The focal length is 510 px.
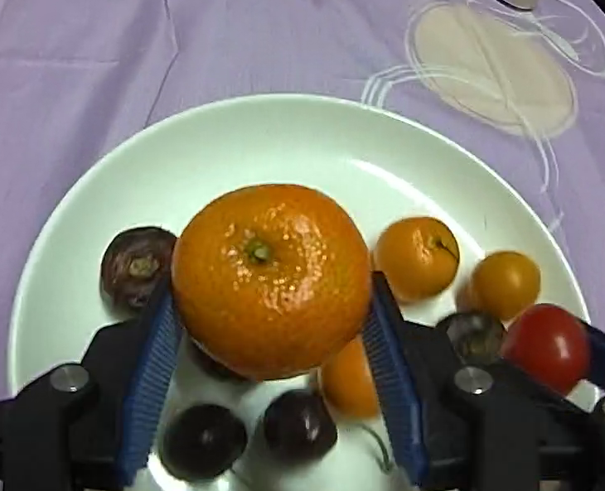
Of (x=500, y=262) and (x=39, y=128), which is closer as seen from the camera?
(x=500, y=262)

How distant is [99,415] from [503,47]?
42.6cm

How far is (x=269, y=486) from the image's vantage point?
18.6 cm

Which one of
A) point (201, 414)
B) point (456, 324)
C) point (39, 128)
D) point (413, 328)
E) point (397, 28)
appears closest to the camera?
point (413, 328)

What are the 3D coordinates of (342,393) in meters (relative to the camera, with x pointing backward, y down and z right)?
(-0.187, 0.057, 0.015)

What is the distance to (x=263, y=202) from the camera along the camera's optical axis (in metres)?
0.107

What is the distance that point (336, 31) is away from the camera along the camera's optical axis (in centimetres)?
34.9

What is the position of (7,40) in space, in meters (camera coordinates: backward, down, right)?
(-0.273, -0.127, -0.193)

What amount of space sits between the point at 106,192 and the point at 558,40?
439 millimetres

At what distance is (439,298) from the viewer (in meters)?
0.246

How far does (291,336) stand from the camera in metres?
0.101

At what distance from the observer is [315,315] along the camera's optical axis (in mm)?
101

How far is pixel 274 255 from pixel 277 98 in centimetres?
16.4

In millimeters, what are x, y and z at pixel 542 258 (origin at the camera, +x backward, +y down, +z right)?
(-246, 11, 125)

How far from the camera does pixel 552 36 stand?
0.428 metres

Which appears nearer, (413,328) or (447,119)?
(413,328)

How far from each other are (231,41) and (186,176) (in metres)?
0.133

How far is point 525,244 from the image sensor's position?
25.1cm

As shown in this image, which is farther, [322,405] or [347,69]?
[347,69]

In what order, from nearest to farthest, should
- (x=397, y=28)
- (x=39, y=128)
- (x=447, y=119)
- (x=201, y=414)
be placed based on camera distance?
(x=201, y=414), (x=39, y=128), (x=447, y=119), (x=397, y=28)

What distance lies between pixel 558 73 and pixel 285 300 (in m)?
0.404

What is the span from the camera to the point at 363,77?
1.073 feet

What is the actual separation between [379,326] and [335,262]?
1.7 cm
